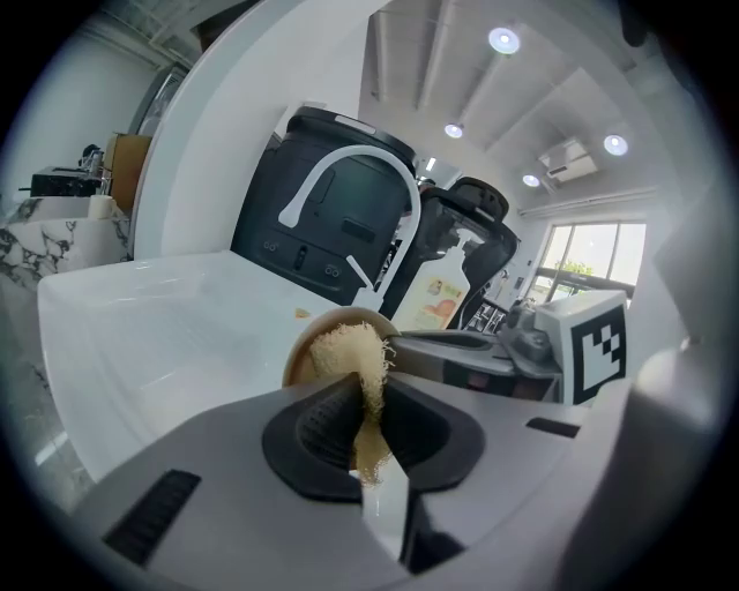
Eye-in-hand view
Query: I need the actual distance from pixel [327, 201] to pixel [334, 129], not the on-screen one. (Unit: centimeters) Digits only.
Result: 23.6
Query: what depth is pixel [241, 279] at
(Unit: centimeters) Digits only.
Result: 37.8
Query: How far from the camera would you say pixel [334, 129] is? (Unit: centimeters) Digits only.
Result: 42.3
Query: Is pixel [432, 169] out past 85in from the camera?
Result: yes
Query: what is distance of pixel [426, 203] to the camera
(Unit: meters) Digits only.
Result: 0.661
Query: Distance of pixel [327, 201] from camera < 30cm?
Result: no
